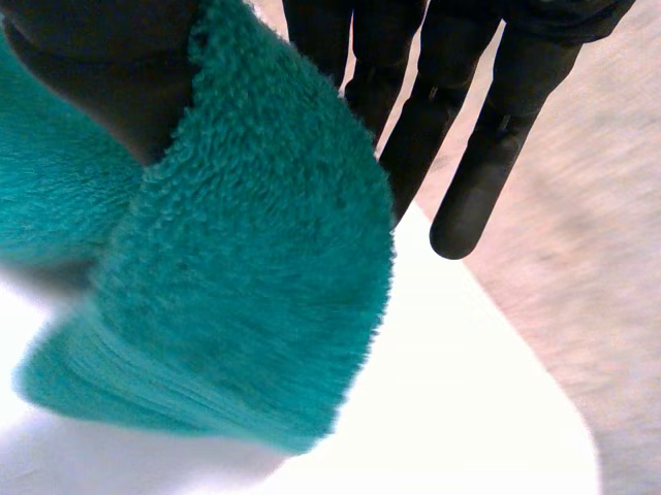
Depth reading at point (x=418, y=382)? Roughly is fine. 35 centimeters
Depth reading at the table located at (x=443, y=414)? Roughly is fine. 35 centimeters
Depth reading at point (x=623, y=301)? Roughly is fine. 52 centimeters
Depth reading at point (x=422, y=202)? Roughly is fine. 64 centimeters
